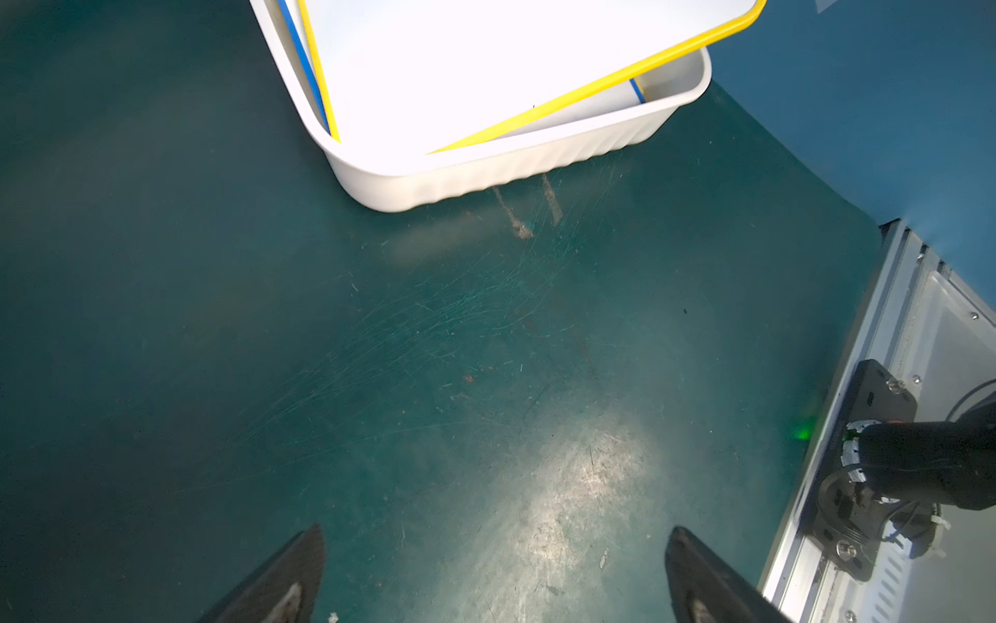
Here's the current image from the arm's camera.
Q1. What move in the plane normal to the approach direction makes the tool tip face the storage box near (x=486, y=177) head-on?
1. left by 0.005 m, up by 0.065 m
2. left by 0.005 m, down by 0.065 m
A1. 1. left by 0.005 m, up by 0.065 m

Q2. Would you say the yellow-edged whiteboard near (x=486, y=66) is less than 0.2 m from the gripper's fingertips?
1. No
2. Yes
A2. 1. No

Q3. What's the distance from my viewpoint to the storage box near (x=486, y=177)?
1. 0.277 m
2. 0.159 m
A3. 1. 0.277 m

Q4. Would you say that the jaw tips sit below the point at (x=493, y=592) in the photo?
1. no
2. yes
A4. 1. no

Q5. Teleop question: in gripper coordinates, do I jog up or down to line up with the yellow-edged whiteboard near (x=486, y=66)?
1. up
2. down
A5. 1. up

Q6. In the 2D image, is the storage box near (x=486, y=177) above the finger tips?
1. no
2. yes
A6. 2. yes

